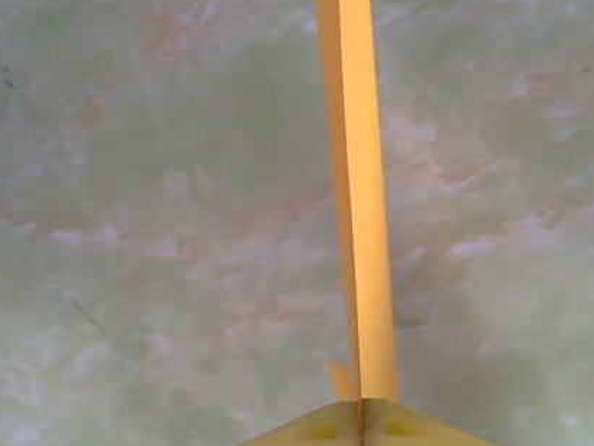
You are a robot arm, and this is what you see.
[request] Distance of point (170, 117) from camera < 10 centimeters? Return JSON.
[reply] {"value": false}
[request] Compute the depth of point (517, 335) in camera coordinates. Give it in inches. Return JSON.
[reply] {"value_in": 7.7}
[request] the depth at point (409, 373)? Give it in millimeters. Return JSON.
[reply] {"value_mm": 208}
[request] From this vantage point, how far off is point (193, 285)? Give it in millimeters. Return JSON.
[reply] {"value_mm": 239}
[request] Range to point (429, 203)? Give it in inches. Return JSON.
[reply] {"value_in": 8.2}
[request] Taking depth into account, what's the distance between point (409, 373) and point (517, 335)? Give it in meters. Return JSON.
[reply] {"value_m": 0.042}
